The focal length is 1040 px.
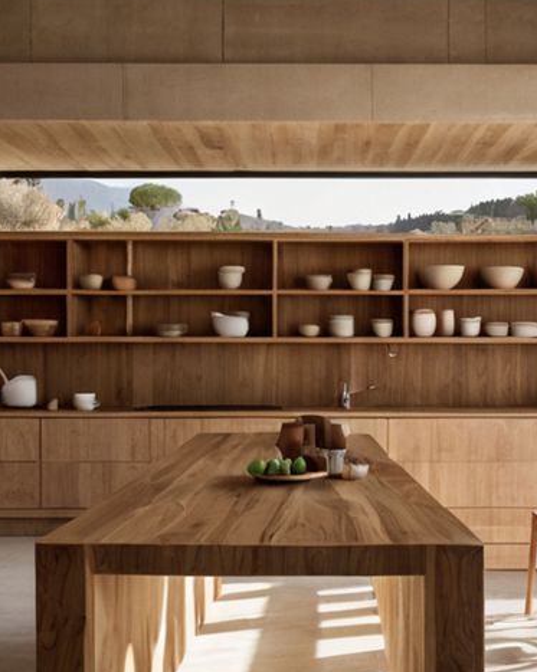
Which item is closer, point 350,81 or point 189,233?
point 350,81

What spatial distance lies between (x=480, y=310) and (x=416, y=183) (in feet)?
3.63

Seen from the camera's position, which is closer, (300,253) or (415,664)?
(415,664)

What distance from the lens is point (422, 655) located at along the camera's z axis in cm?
271

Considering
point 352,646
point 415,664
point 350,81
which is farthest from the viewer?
point 350,81

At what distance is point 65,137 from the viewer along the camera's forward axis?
6607 millimetres

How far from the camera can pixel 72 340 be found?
7.36m

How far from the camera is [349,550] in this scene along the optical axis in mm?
2541

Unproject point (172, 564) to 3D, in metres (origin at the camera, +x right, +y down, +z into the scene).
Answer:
(-0.24, 0.57, 2.56)

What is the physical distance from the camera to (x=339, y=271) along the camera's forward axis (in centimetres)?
781

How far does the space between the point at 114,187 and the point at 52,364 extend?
56.8 inches

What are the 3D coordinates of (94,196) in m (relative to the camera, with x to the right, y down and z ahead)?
(-1.34, -1.07, 8.09)

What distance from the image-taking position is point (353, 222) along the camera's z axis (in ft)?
26.3

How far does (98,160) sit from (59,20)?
1.30m

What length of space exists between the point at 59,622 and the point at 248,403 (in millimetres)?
5232

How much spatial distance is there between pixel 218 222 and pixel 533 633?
14.4ft

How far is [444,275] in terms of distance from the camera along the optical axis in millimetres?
7371

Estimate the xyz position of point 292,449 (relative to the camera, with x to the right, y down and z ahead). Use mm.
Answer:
(94, 436, 3969)

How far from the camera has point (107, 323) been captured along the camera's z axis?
25.8 ft

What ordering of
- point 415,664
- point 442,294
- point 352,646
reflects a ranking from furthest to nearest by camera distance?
point 442,294 → point 352,646 → point 415,664

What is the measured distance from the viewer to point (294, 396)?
7.77m

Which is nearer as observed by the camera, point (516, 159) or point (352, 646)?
point (352, 646)

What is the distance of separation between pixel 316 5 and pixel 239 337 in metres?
2.37
